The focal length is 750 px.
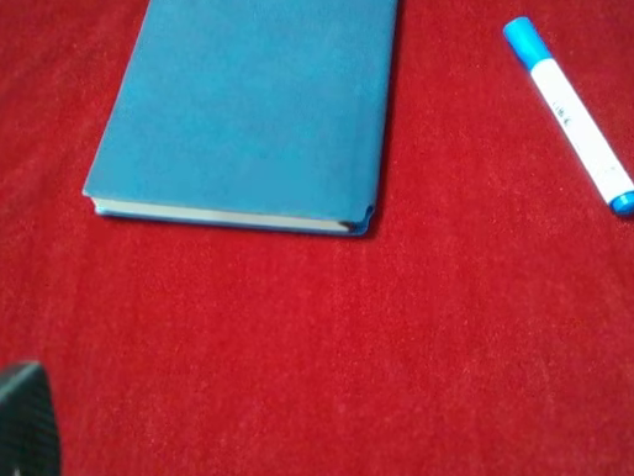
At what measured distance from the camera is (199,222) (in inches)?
15.53

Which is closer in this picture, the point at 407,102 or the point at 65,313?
the point at 65,313

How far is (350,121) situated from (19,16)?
0.23m

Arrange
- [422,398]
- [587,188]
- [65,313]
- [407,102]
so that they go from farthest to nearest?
[407,102], [587,188], [65,313], [422,398]

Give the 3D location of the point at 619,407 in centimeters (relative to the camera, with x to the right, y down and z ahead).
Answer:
(4.5, 2.5, 11.2)

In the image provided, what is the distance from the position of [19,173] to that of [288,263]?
0.16 metres

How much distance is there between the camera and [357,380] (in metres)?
0.35

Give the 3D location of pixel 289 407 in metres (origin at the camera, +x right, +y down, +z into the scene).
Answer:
(-0.013, 0.078, 0.348)

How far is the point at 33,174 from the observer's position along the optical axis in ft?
1.38

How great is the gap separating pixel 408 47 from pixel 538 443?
248 millimetres

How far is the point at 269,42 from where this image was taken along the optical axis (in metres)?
0.45

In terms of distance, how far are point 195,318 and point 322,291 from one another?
0.06m

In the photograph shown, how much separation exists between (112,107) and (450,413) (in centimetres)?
24.5

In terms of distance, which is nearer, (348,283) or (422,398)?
(422,398)

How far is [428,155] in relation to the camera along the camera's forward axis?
0.42 m

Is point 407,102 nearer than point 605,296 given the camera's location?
No

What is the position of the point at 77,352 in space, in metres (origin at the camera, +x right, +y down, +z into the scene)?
(-0.115, 0.055, 0.366)

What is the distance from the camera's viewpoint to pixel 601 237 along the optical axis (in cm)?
38.8

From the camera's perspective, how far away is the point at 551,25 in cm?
46.7

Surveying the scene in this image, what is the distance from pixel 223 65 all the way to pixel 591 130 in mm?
209

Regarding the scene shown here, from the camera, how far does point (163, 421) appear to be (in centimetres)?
34.8

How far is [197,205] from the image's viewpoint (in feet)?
1.27

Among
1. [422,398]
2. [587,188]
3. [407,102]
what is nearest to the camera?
[422,398]
